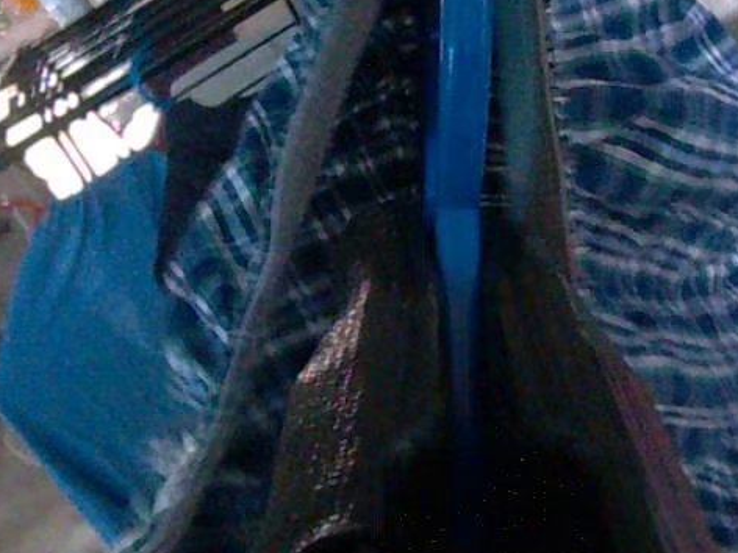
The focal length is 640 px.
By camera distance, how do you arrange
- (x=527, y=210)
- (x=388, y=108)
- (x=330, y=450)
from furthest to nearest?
(x=388, y=108)
(x=527, y=210)
(x=330, y=450)

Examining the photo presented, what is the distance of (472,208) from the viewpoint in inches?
3.20

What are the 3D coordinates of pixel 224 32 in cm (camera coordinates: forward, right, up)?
(68.3, -15.8, 26.8)

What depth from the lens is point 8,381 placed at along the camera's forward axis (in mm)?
655

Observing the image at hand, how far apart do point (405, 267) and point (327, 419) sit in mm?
22

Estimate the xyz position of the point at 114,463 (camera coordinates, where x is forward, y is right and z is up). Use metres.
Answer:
(0.716, -0.275, -0.201)

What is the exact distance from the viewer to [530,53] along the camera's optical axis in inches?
3.63

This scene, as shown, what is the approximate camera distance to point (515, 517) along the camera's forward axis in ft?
0.214

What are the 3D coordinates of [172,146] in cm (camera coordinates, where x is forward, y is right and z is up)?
(67.6, -20.8, 14.0)

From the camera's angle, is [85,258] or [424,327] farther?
[85,258]

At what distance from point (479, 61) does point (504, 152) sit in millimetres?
20

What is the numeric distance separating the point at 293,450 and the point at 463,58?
0.167 feet

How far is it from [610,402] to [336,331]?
0.029m

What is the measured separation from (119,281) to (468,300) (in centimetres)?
73.0

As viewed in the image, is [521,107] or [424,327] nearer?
[424,327]

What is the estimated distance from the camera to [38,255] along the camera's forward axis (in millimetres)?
699

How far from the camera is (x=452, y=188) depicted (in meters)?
0.081

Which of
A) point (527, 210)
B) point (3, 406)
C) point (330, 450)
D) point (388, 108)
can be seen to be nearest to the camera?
point (330, 450)

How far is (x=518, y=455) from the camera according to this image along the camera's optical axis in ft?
0.209

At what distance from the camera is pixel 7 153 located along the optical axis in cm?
66.2

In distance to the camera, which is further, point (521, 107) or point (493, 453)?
point (521, 107)

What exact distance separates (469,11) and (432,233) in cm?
2.9

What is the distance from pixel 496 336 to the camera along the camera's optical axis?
0.229ft
